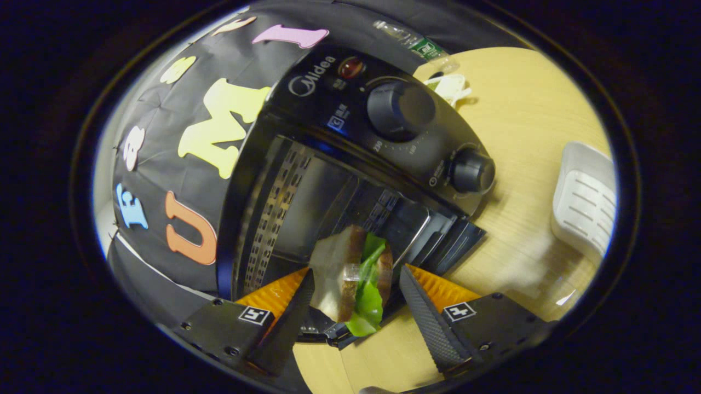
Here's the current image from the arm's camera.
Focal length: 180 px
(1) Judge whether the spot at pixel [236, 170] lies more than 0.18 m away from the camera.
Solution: No.
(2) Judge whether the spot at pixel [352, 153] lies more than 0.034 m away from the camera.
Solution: Yes.
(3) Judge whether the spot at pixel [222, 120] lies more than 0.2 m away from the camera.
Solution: Yes.
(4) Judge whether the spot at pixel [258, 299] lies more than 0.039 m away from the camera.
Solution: Yes.
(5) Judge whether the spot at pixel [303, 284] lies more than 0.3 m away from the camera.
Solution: No.
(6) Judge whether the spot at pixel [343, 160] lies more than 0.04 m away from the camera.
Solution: Yes.
